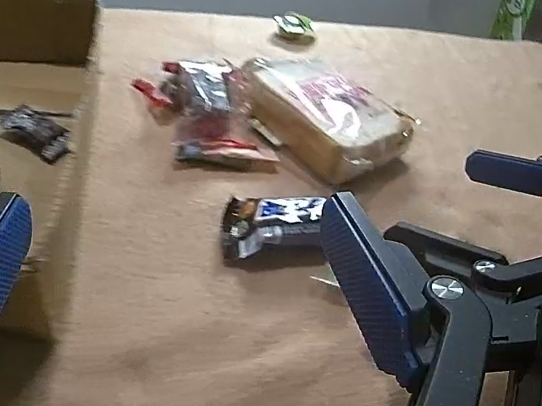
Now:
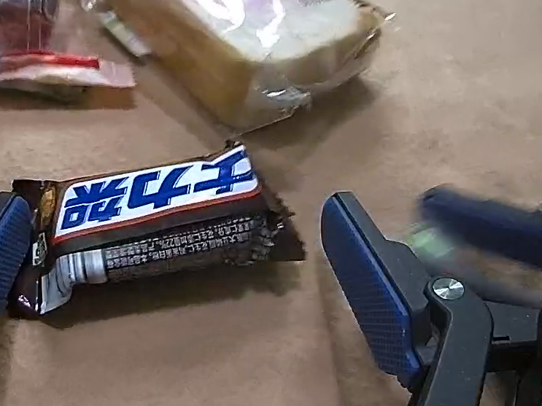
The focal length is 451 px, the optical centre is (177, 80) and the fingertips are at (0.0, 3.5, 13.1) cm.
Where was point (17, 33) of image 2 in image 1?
[207, 129]
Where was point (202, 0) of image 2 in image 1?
[315, 113]
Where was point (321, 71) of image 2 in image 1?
[378, 152]
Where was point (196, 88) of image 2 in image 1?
[311, 162]
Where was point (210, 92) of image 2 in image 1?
[319, 164]
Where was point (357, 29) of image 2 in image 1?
[397, 130]
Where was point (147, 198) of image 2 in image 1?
[301, 208]
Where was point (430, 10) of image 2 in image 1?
[454, 114]
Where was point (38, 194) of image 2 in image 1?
[243, 204]
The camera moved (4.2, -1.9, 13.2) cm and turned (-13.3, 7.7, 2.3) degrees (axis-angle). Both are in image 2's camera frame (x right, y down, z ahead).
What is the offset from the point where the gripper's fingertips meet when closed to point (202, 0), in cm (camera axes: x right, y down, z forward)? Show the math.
In image 1: (315, 113)
Lens distortion: too large to triangulate
Depth by eye ≈ 15.2 cm
Right of the camera = (x - centre x) × depth / focal length = (202 - 177) × 15.2 / 451 = 0.8 cm
Down from the camera = (y - centre y) × depth / focal length = (0 - 80) × 15.2 / 451 = -2.7 cm
From the fingertips = (right, down, depth) - fingertips = (0.8, -2.7, 15.2) - (0.0, 3.5, 13.1) = (0.8, -6.2, 2.1) cm
If I closed now, would that point be between the fingertips? no
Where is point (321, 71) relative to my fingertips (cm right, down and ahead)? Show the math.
In image 1: (378, 152)
Lens distortion: too large to triangulate
Depth by eye ≈ 15.2 cm
Right of the camera = (x - centre x) × depth / focal length = (321 - 177) × 15.2 / 451 = 4.9 cm
Down from the camera = (y - centre y) × depth / focal length = (71 - 80) × 15.2 / 451 = -0.3 cm
From the fingertips = (right, down, depth) - fingertips = (4.9, -0.3, 15.2) - (0.0, 3.5, 13.1) = (4.9, -3.8, 2.1) cm
If I closed now, would that point be between the fingertips? no
